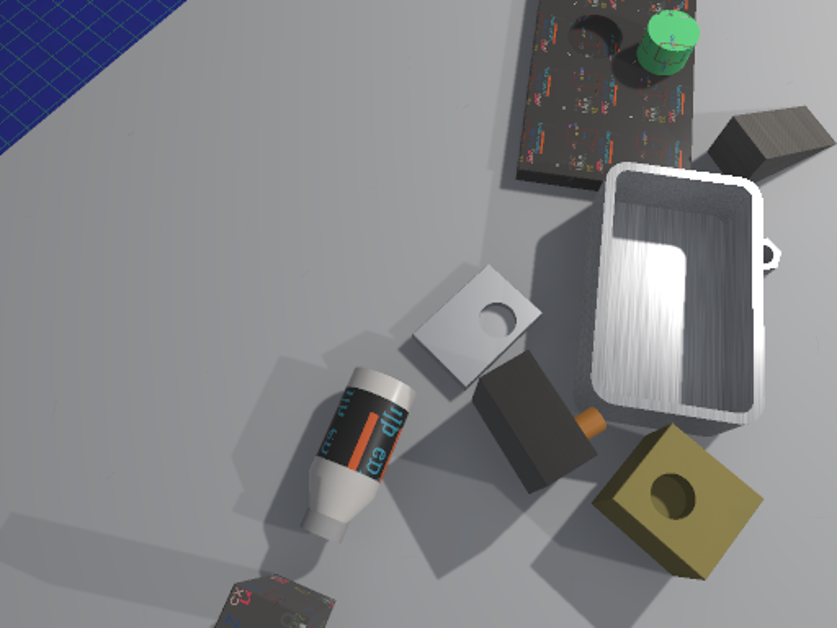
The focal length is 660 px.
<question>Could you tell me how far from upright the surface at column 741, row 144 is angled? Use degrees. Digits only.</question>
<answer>1</answer>
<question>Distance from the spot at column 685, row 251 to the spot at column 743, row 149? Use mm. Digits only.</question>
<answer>92</answer>
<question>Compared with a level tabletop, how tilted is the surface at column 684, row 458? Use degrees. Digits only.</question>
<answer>0</answer>
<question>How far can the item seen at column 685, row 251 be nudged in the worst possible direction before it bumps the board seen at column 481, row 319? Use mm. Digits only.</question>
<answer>31</answer>
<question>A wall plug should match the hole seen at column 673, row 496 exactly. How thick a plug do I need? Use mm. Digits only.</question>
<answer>29</answer>
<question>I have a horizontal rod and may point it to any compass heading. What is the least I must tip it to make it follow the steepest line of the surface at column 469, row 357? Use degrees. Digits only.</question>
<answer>0</answer>
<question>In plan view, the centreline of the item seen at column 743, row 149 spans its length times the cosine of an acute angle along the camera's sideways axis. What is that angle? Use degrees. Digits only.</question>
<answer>26</answer>
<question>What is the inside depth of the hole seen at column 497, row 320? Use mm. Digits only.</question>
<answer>8</answer>
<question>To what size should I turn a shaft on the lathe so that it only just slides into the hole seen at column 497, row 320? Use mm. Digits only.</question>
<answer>29</answer>
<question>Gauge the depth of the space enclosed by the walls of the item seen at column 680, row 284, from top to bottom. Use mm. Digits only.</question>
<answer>48</answer>
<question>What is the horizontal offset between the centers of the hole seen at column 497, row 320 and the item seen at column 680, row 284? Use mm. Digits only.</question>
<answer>126</answer>
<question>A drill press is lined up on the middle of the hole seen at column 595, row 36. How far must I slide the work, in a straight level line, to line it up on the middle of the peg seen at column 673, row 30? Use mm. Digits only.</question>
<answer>60</answer>
